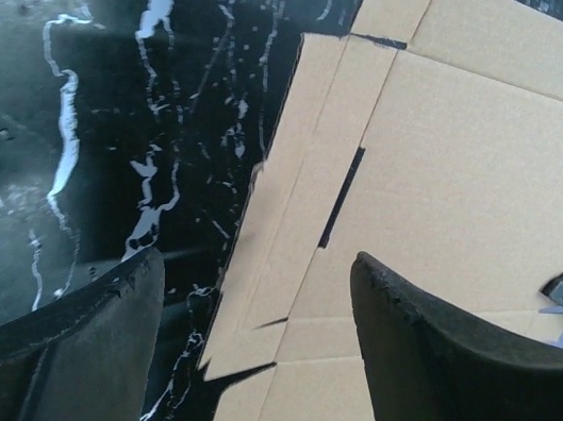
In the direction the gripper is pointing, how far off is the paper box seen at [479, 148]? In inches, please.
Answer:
2.8 inches
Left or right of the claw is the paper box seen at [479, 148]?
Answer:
right
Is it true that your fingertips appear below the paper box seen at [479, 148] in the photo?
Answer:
yes
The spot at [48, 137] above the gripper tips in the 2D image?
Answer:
yes
